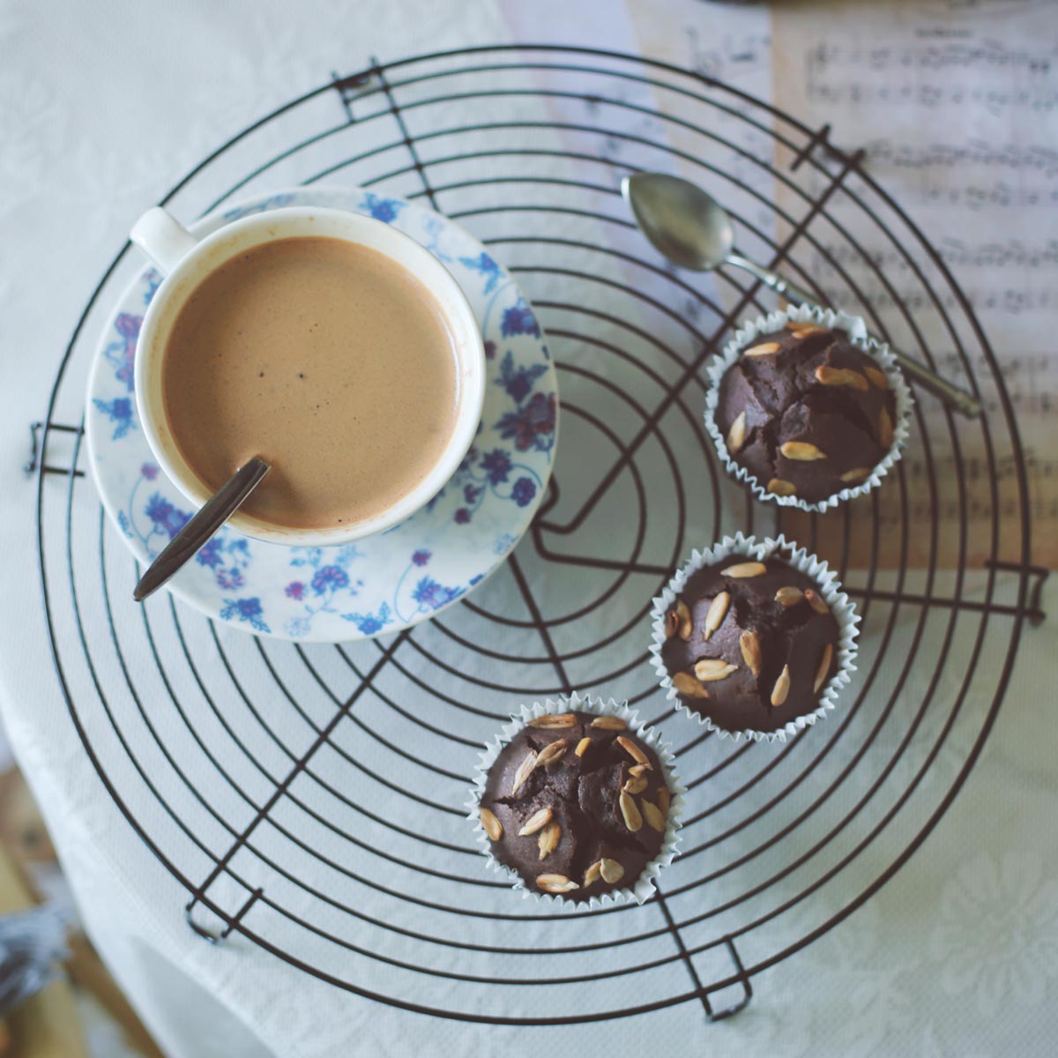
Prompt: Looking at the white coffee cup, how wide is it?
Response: 9.4 cm.

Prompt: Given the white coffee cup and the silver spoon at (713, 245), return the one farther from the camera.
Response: The silver spoon.

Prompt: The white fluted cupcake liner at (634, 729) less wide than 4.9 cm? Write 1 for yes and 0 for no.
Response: 0

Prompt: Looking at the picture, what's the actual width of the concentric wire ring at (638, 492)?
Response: 32.2 cm.

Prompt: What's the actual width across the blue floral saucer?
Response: 13.7 cm.

